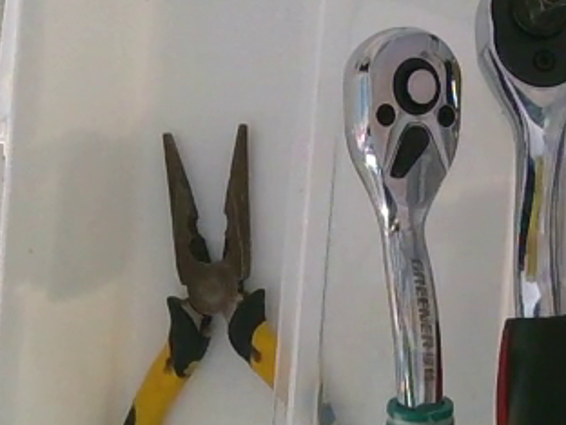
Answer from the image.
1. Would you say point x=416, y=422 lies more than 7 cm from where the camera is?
Yes
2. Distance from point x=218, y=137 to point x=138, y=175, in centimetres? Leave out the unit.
3
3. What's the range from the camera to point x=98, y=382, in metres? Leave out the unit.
0.27
